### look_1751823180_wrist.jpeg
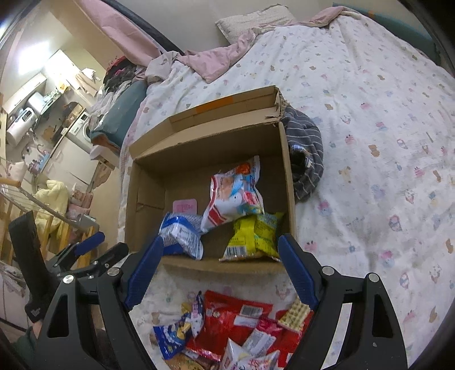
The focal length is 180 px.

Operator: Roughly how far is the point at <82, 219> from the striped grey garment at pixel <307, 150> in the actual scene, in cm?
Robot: 184.3
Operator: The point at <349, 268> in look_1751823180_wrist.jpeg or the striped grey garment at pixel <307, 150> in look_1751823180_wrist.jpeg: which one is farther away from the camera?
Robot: striped grey garment at pixel <307, 150> in look_1751823180_wrist.jpeg
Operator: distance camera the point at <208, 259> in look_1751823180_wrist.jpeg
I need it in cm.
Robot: 26.1
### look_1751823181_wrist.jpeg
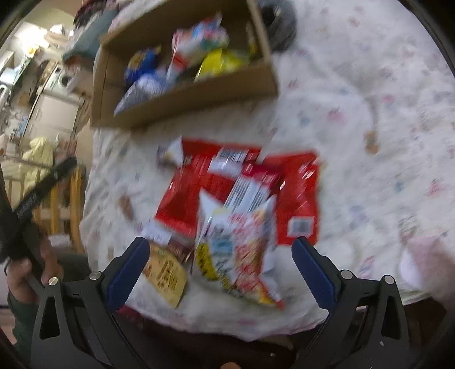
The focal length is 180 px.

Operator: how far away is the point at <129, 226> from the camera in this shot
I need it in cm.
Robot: 25.7
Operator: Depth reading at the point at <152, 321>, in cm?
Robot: 20.7
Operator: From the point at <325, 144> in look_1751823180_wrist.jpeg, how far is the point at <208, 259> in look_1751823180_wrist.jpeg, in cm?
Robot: 29.7
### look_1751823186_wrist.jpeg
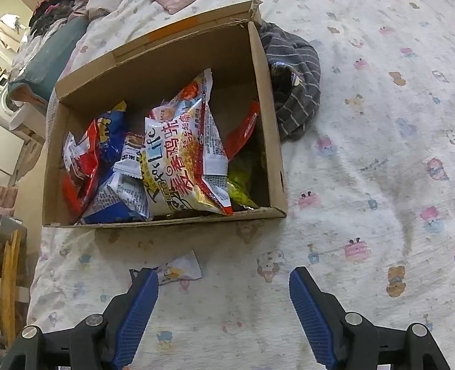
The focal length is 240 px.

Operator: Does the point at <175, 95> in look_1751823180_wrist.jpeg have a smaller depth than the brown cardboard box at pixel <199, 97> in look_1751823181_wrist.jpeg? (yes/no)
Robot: no
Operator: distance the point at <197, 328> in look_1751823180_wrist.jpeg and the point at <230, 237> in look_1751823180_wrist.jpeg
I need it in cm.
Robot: 16.4
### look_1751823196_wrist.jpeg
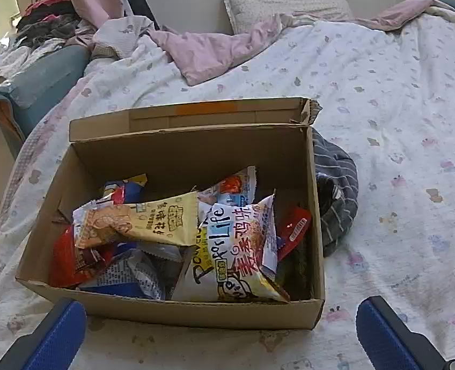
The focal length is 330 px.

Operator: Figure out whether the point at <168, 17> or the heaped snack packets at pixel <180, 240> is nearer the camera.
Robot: heaped snack packets at pixel <180, 240>
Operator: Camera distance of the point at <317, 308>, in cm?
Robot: 23.0
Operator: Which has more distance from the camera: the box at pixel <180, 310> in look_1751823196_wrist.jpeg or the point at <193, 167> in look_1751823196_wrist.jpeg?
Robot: point at <193, 167> in look_1751823196_wrist.jpeg
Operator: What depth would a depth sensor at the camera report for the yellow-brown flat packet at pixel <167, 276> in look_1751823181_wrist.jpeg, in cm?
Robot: 18.9
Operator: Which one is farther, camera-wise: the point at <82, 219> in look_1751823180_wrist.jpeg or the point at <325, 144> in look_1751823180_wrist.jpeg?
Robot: point at <82, 219> in look_1751823180_wrist.jpeg
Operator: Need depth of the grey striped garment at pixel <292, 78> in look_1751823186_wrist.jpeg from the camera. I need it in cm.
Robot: 23.9
